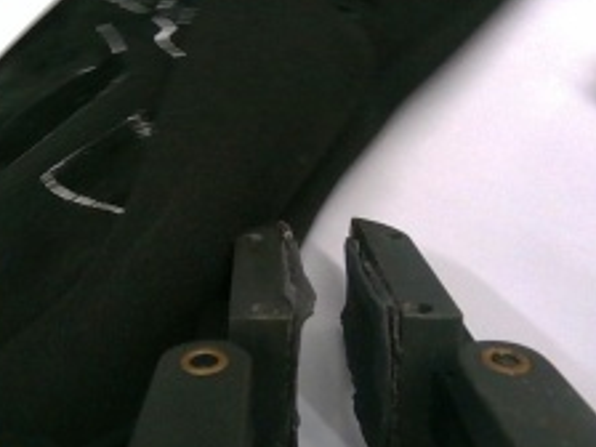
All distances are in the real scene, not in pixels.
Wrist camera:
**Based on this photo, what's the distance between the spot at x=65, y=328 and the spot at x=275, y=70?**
6.9 cm

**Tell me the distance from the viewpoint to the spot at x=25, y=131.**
13.0 cm

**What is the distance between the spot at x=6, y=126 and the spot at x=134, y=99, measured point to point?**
3.2 cm

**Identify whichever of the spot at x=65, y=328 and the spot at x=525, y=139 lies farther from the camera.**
the spot at x=525, y=139

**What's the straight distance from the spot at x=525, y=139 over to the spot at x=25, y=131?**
11.3 cm

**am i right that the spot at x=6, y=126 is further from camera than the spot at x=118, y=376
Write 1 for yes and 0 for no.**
1

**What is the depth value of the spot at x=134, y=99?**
13.1 cm

